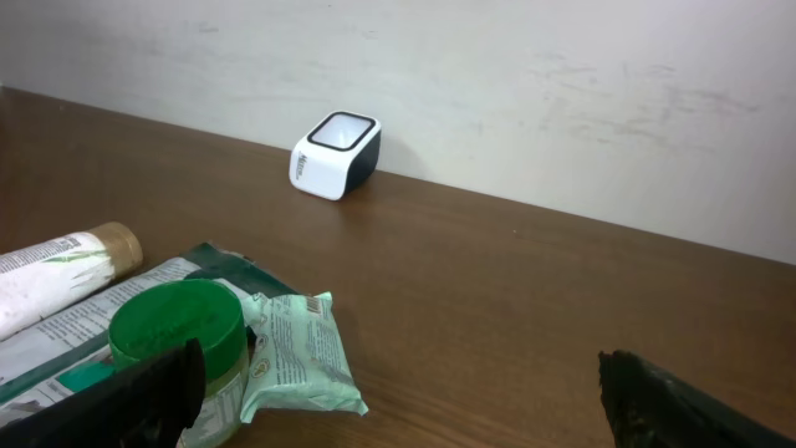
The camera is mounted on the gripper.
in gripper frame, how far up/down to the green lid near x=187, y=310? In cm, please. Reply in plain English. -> The TCP, moving up or down in the tool frame to center on the green lid near x=187, y=310, needs to go 6.7 cm down.
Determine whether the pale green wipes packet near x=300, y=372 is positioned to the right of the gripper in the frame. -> No
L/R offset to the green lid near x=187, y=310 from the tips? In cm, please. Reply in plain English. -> Centering the tool tip on the green lid near x=187, y=310 calls for a sideways translation of 11.6 cm to the left.
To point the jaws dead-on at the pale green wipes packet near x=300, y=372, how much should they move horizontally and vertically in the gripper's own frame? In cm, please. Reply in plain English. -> In the tool frame, pointing the fingers straight at the pale green wipes packet near x=300, y=372 calls for a shift of 5.9 cm to the left and 11.7 cm down.
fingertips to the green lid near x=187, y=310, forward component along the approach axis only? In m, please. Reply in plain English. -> The gripper's remaining advance to be level with the green lid near x=187, y=310 is 0.111 m.
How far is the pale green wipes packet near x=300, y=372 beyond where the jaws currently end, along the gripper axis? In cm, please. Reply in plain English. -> For the fingertips to be even with the pale green wipes packet near x=300, y=372, the arm must advance 11.6 cm.
